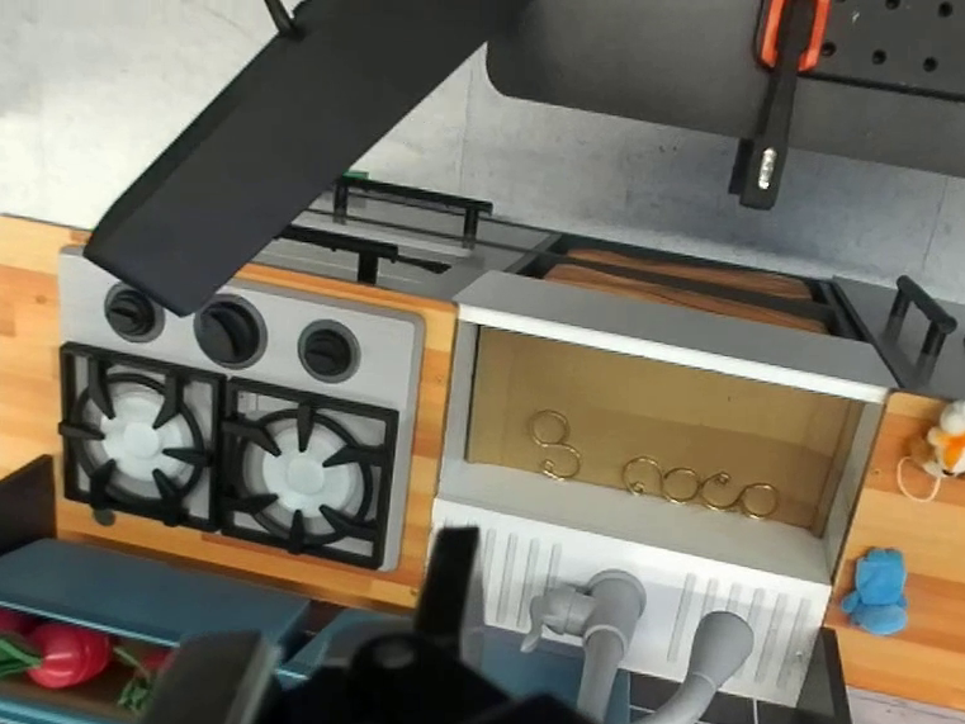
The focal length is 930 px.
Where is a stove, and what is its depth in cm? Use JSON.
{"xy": [239, 407], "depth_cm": 74.6}
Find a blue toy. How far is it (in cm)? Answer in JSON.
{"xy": [875, 604], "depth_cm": 71.8}
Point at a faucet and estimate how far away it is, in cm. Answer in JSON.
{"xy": [594, 613], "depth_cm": 72.5}
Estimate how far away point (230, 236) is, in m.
0.283
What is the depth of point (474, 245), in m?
1.035
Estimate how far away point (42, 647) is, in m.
0.689
